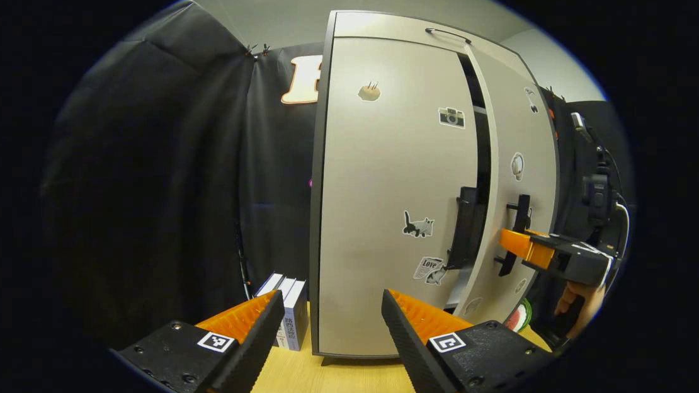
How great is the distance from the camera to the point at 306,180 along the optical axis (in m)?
0.744

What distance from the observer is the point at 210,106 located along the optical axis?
50.1 cm

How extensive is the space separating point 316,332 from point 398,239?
294 millimetres

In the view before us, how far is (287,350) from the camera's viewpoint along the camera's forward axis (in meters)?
0.460

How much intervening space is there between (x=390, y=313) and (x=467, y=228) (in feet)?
0.690

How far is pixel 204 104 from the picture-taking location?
0.471 metres

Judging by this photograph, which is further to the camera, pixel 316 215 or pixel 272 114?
pixel 272 114

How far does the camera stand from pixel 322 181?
30.0cm

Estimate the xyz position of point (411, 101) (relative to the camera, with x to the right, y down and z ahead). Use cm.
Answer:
(10.4, -17.7, 28.5)

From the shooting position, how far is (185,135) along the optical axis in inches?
16.61

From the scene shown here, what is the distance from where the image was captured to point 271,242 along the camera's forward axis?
0.774 meters

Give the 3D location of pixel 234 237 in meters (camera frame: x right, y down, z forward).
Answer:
(-0.477, 0.189, 0.725)

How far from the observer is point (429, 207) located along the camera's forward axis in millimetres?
298

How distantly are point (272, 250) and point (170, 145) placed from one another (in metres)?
0.611

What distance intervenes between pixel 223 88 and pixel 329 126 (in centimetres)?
60.2

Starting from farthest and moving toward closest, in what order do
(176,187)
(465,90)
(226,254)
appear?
(226,254) > (176,187) > (465,90)

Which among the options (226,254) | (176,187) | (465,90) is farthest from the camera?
(226,254)

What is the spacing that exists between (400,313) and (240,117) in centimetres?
89.9

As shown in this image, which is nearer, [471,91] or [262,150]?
[471,91]

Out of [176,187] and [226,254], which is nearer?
[176,187]

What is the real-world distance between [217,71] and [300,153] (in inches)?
20.03

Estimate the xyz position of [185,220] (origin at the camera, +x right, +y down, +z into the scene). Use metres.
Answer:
(-0.498, 0.076, 0.461)

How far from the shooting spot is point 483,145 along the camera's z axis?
0.287 m
